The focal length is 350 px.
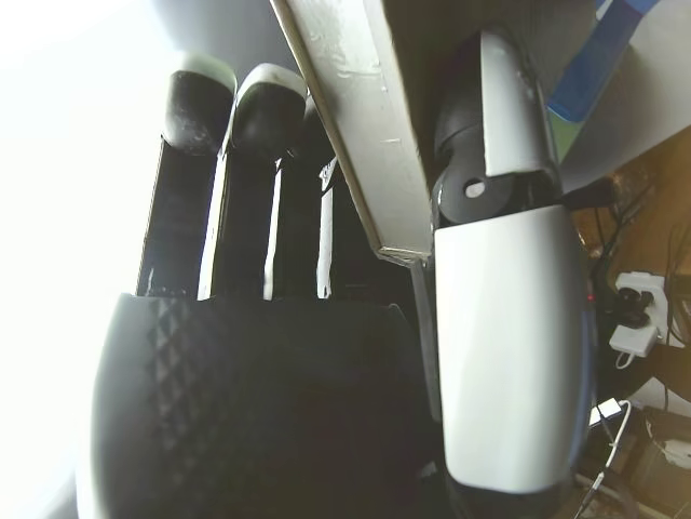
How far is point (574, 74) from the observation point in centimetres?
31.8

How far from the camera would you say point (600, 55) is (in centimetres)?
32.3

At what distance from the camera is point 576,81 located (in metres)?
0.318
